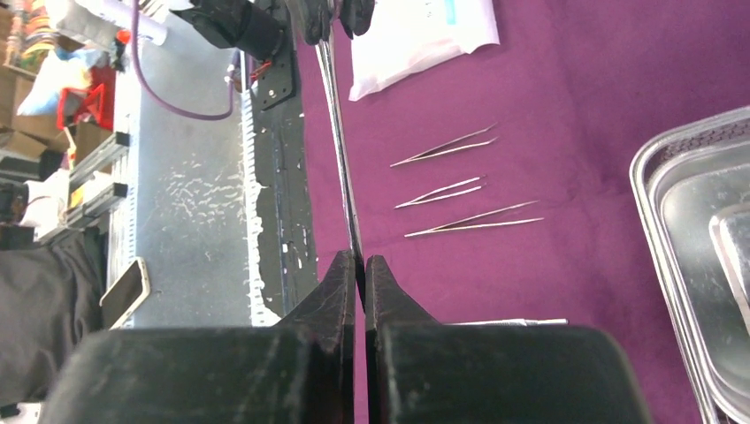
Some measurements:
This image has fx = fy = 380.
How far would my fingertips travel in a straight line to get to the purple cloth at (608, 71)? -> The fingertips are 284 millimetres from the purple cloth at (608, 71).
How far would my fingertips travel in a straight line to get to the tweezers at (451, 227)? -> The fingertips are 230 millimetres from the tweezers at (451, 227).
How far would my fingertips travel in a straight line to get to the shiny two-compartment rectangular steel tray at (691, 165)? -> The fingertips are 238 millimetres from the shiny two-compartment rectangular steel tray at (691, 165).
